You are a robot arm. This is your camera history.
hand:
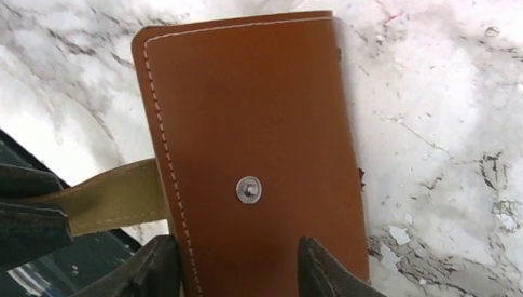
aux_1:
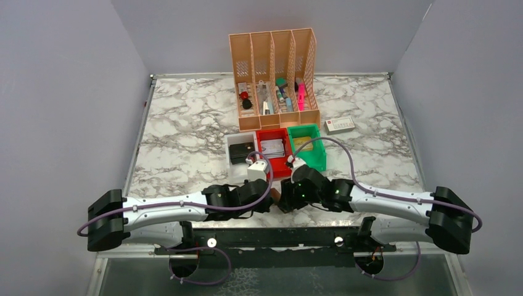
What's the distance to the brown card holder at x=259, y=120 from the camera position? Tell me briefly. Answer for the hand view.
Estimated at 15.4 centimeters.
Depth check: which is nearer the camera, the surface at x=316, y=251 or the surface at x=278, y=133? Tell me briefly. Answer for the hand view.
The surface at x=316, y=251, I think.
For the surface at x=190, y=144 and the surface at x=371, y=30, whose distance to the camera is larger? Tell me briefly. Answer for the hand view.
I think the surface at x=371, y=30.
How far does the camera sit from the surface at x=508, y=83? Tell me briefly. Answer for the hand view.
The surface at x=508, y=83 sits about 15.9 centimeters away.
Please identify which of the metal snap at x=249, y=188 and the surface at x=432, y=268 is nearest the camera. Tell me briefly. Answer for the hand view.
The metal snap at x=249, y=188 is closer to the camera.
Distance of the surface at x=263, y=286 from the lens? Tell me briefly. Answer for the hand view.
Roughly 15.3 centimeters.
